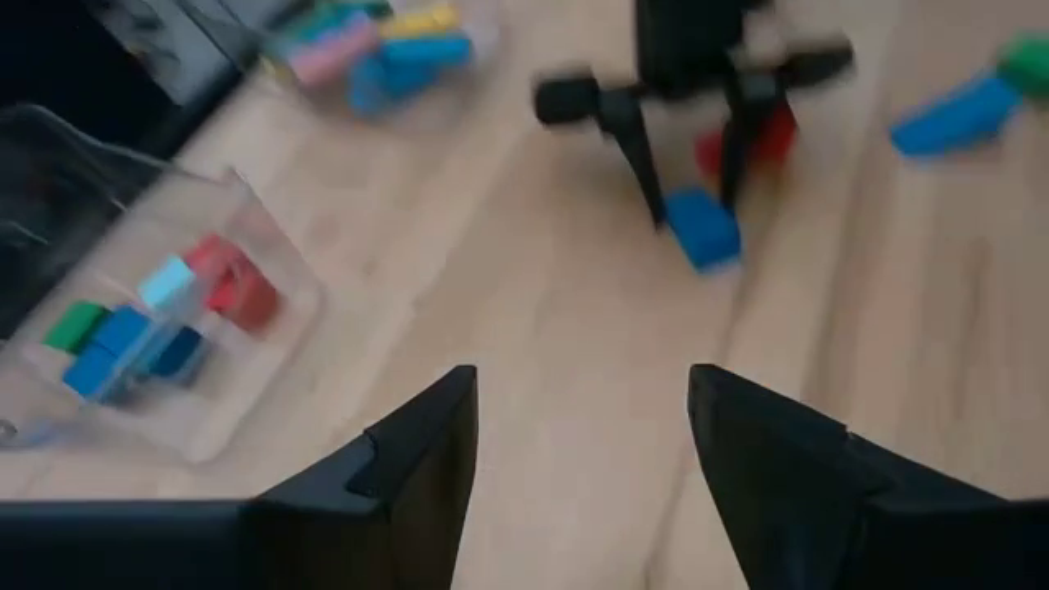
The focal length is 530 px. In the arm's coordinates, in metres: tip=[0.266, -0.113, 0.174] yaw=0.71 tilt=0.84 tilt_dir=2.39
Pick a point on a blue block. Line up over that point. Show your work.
Blue block: at (959, 122)
Going straight down, the gripper lands at: (594, 507)
Error right in the picture ≈ 0.254 m
Error up in the picture ≈ 0.229 m
Picture right, in the arm's axes = (cos(yaw), sin(yaw)) = (cos(0.71), sin(0.71)) = (0.758, 0.652)
Picture up, in the arm's axes = (-sin(yaw), cos(yaw)) = (-0.652, 0.758)
Move = error right × picture right + error up × picture up = 0.254 × (0.758, 0.652) + 0.229 × (-0.652, 0.758) = (0.043, 0.339) m
Goal = tip + move = (0.266, -0.113) + (0.043, 0.339) = (0.309, 0.226) m
Distance to move = √(0.043² + 0.339²) = 0.342 m
Lined up already (within 0.02 m)? 0.342 ≥ 0.02, so no
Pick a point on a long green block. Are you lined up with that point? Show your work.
Long green block: at (71, 333)
Going straight down, the gripper lands at: (594, 507)
Error right in the picture ≈ -0.359 m
Error up in the picture ≈ 0.120 m
Picture right, in the arm's axes = (cos(yaw), sin(yaw)) = (cos(0.71), sin(0.71)) = (0.758, 0.652)
Picture up, in the arm's axes = (-sin(yaw), cos(yaw)) = (-0.652, 0.758)
Move = error right × picture right + error up × picture up = -0.359 × (0.758, 0.652) + 0.120 × (-0.652, 0.758) = (-0.350, -0.143) m
Goal = tip + move = (0.266, -0.113) + (-0.350, -0.143) = (-0.084, -0.256) m
Distance to move = √((-0.350)² + (-0.143)²) = 0.378 m
Lined up (within 0.02 m)? 0.378 ≥ 0.02, so no
